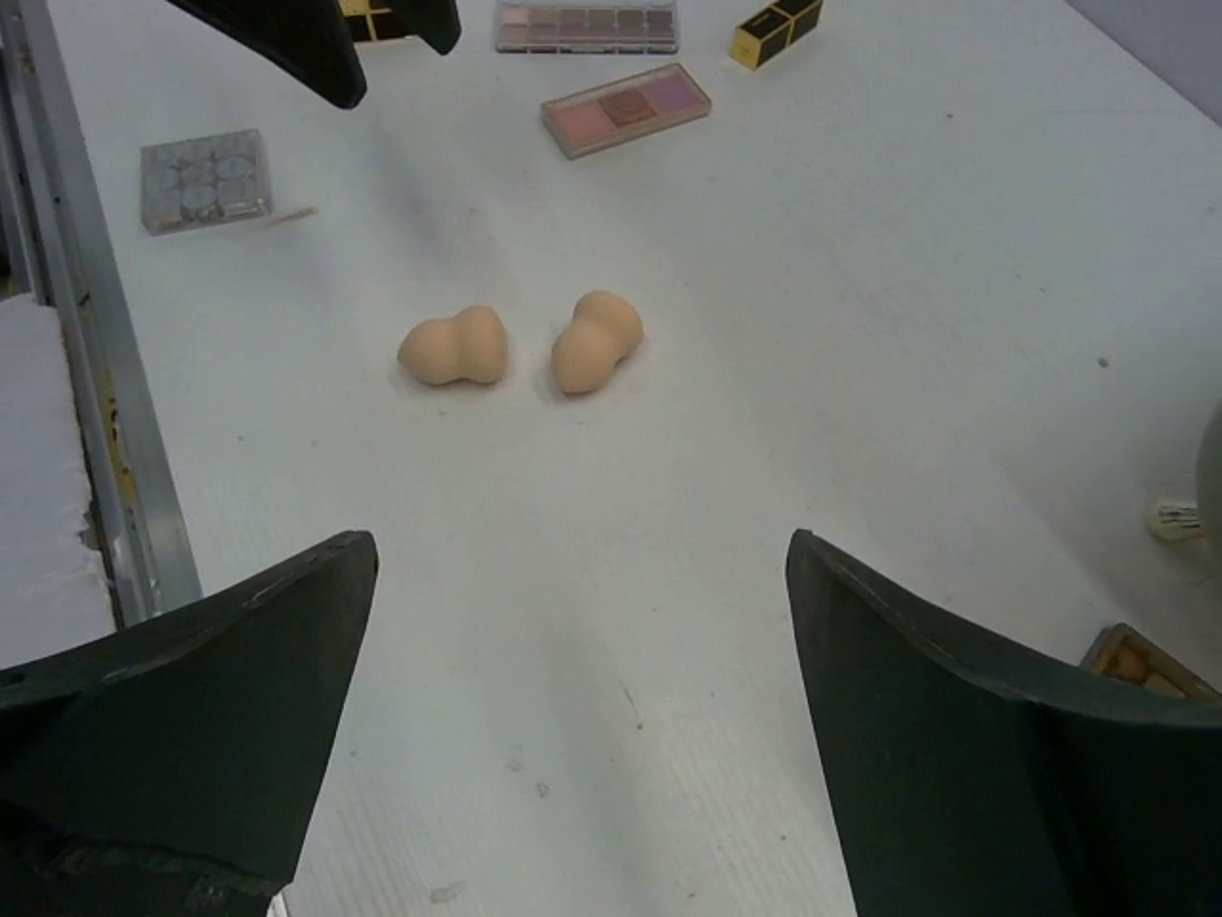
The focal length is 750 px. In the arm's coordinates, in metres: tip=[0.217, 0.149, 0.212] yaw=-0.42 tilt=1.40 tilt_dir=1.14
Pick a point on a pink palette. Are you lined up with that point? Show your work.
Pink palette: pixel (625, 107)
Spot straight below the gripper: (572, 733)
Offset right in the picture ≈ 0.023 m
Offset up in the picture ≈ 0.392 m
Picture right, in the arm's axes = (cos(yaw), sin(yaw)) = (cos(-0.42), sin(-0.42)) = (0.913, -0.408)
Picture up, in the arm's axes = (-sin(yaw), cos(yaw)) = (0.408, 0.913)
Move = offset right * picture right + offset up * picture up = 0.023 * (0.913, -0.408) + 0.392 * (0.408, 0.913) = (0.181, 0.349) m
New position = tip + move = (0.217, 0.149) + (0.181, 0.349) = (0.398, 0.498) m
Length of the move = sqrt(0.181^2 + 0.349^2) = 0.393 m
Lined up (within 0.02 m)? 0.393 >= 0.02, so no
